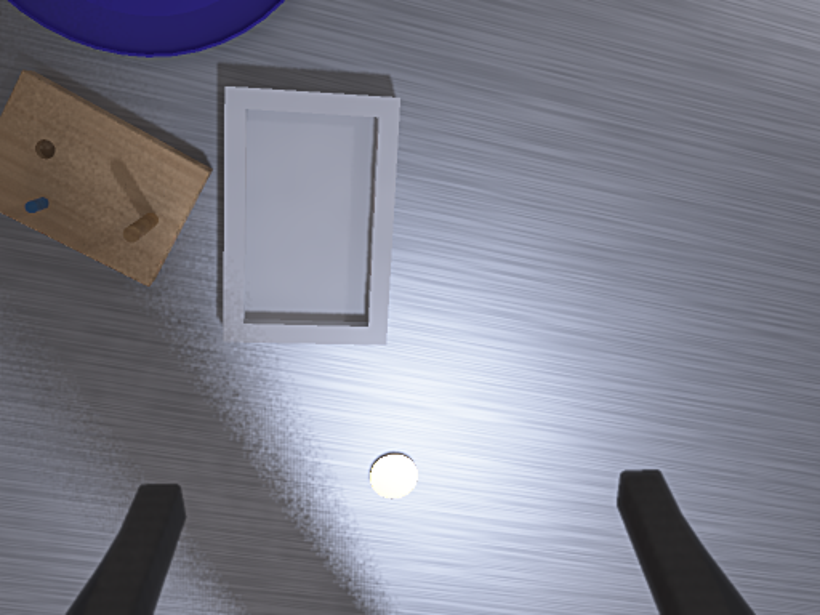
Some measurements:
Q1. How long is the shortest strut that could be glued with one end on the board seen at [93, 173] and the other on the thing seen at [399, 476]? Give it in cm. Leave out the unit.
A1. 14

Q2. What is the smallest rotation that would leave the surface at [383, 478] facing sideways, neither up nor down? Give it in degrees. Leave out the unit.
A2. 90

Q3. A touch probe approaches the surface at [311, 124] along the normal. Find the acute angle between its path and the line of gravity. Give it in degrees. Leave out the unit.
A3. 0

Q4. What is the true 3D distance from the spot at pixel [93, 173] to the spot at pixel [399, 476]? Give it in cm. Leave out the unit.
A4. 20

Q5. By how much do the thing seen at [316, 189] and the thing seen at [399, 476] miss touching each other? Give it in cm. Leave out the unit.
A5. 6

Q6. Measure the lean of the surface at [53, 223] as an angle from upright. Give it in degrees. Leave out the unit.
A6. 90

